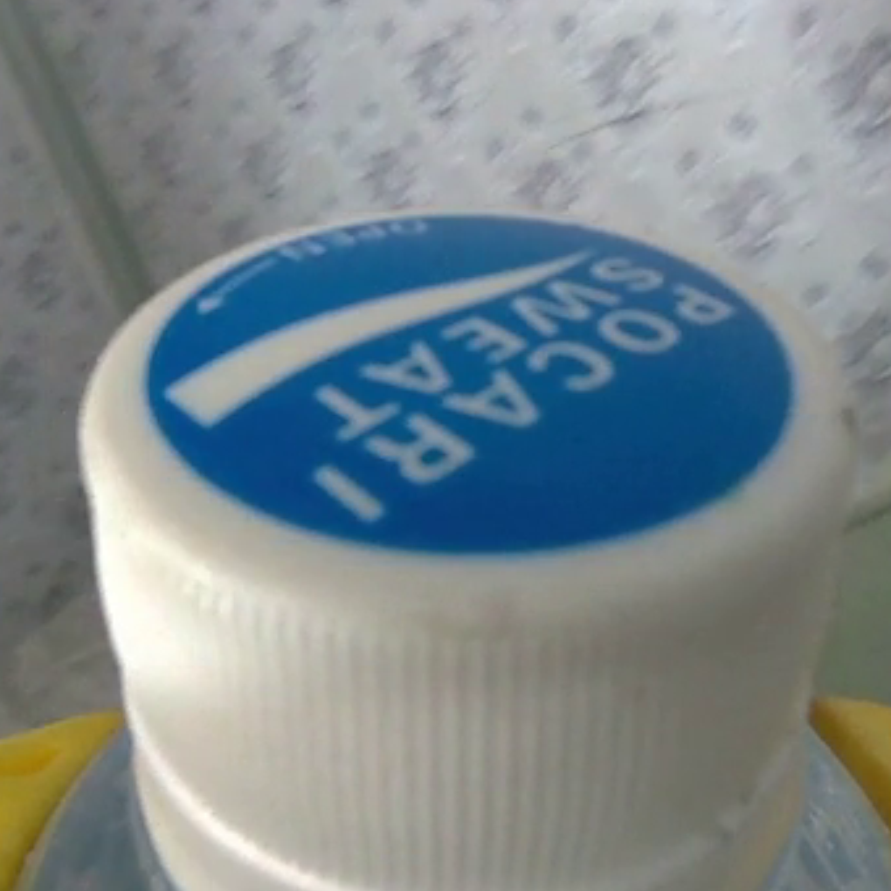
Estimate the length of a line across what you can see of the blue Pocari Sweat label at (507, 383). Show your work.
Real size ≈ 4.1 cm
Opposite edges: (148, 383), (790, 383)
Apparent size = 790 − 148 = 642 px
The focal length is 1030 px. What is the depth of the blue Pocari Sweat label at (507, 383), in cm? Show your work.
Depth = focal length × real size / apparent size = 1030 × 4.1 / 642 = 6.6 cm
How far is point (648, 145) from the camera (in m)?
0.496
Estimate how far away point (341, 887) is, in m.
0.060
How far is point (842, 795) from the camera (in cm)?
7.9
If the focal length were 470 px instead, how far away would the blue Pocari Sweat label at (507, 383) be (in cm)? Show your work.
Depth = focal length × real size / apparent size = 470 × 4.1 / 642 = 3.0 cm
